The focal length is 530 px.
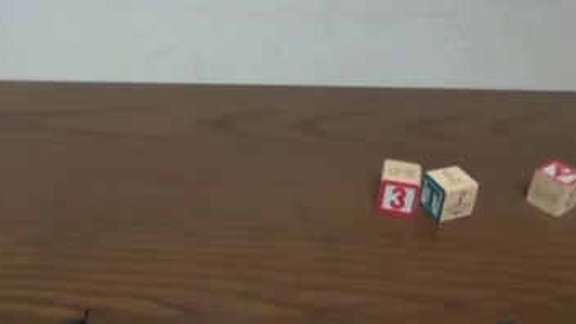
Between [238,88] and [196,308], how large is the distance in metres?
0.323

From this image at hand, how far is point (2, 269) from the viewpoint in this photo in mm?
340

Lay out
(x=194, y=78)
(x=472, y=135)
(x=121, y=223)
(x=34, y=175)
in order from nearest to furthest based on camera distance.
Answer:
1. (x=121, y=223)
2. (x=34, y=175)
3. (x=472, y=135)
4. (x=194, y=78)

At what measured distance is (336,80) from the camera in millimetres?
606

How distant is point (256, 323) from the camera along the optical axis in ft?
1.027

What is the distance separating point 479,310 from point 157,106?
0.371 meters

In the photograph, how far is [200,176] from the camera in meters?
0.443

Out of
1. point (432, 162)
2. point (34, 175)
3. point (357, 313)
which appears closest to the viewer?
point (357, 313)

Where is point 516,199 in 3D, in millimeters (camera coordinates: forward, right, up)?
(433, 188, -31)

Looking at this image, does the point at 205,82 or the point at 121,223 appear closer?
the point at 121,223

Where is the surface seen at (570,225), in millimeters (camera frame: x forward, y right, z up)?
(406, 219, -49)

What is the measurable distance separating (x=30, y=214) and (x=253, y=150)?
19.0 cm

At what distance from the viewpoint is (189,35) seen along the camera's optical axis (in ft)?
1.883

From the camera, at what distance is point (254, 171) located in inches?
17.87

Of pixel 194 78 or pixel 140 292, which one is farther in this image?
pixel 194 78

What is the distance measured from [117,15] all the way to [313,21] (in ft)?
0.682

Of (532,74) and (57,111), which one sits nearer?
(57,111)

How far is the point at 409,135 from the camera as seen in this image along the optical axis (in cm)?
51.5

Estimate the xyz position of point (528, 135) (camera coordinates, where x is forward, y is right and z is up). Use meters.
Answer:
(0.529, 0.241, 0.026)

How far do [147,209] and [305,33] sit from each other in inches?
10.95

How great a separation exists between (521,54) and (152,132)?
16.45 inches

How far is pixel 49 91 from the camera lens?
1.881 ft

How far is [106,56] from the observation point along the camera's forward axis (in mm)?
583
